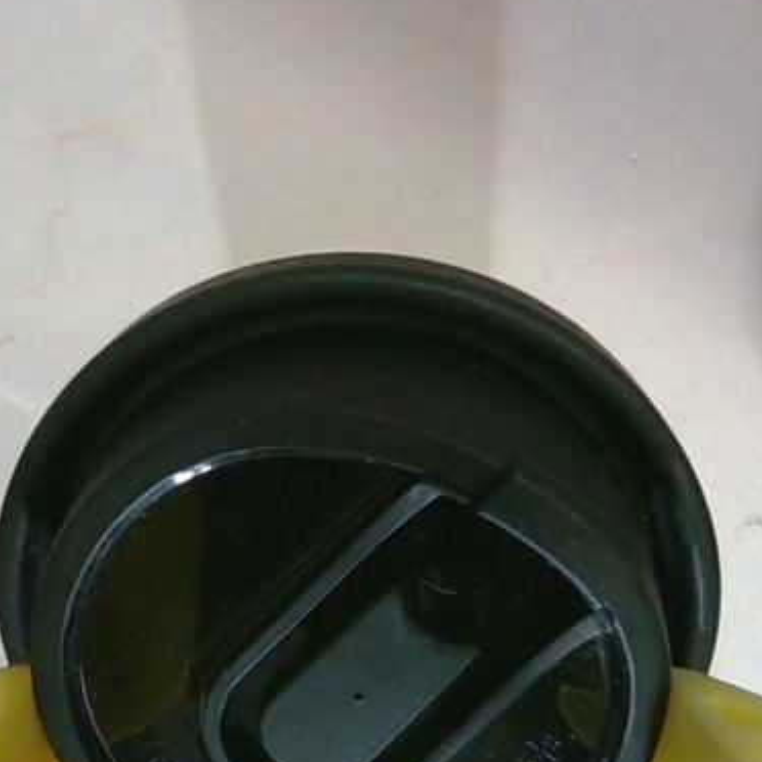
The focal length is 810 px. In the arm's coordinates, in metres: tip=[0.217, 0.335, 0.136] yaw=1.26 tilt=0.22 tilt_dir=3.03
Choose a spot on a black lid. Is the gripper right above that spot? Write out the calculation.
Black lid: pixel (357, 578)
Spot straight below the gripper: (349, 718)
Offset right in the image ~ 0.000 m
Offset up in the image ~ 0.019 m
Image right, in the arm's axes = (cos(yaw), sin(yaw)) = (cos(1.26), sin(1.26)) = (0.306, 0.952)
Image up, in the arm's axes = (-sin(yaw), cos(yaw)) = (-0.952, 0.306)
Move = offset right * image right + offset up * image up = 0.000 * (0.306, 0.952) + 0.019 * (-0.952, 0.306) = (-0.018, 0.006) m
New position = tip + move = (0.217, 0.335) + (-0.018, 0.006) = (0.199, 0.341) m
Distance to move = sqrt((-0.018)**2 + 0.006**2) = 0.019 m
Lined up (within 0.02 m)? 0.019 < 0.02, so yes
